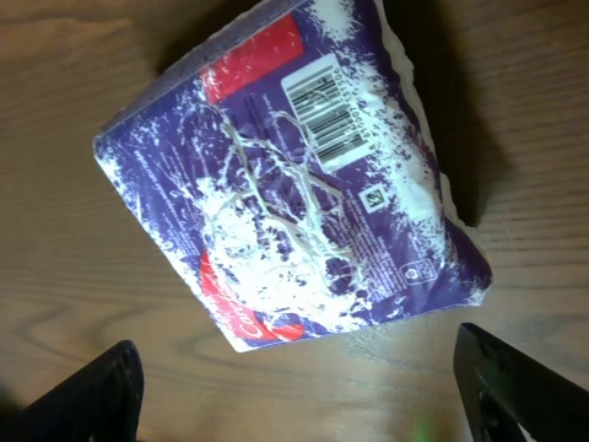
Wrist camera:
Give me the direct distance from point (581, 334) to point (192, 268). I need it in millimetres. Return JSON.

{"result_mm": 196}

Give me the direct distance from point (350, 147) to point (354, 341). I need it in millimetres. Return JSON.

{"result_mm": 163}

Give me the direct distance from point (81, 41) to point (474, 357). I need it in millimetres. Return JSON.

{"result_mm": 219}

